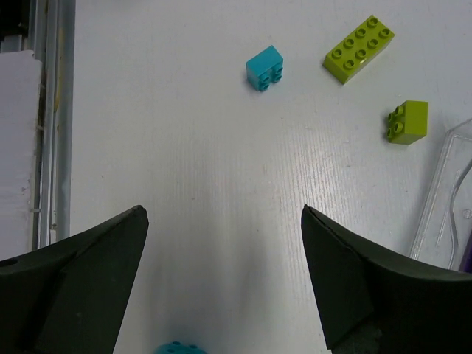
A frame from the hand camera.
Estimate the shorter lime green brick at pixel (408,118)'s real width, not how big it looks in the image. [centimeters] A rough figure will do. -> 3
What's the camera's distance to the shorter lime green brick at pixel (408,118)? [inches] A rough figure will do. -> 10
